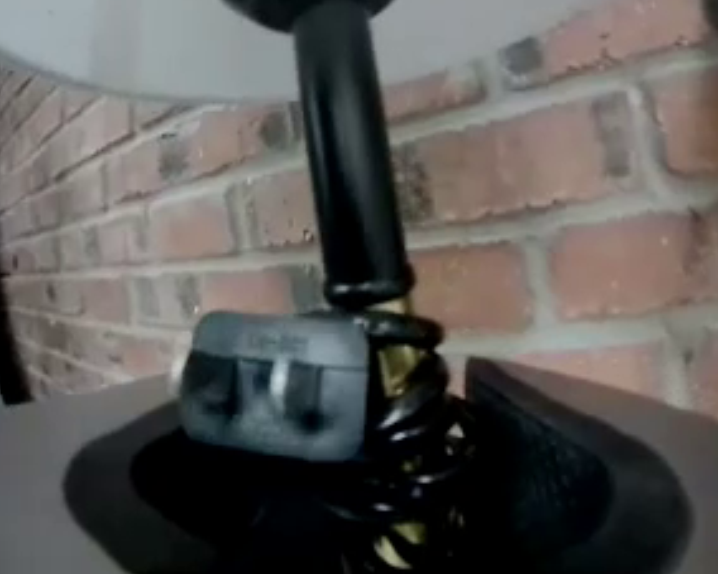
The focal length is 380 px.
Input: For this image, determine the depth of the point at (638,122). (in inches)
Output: 5.2 inches
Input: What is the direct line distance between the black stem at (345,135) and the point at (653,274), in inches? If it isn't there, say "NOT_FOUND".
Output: 6.2 inches
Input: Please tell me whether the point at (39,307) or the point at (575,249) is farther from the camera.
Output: The point at (39,307)
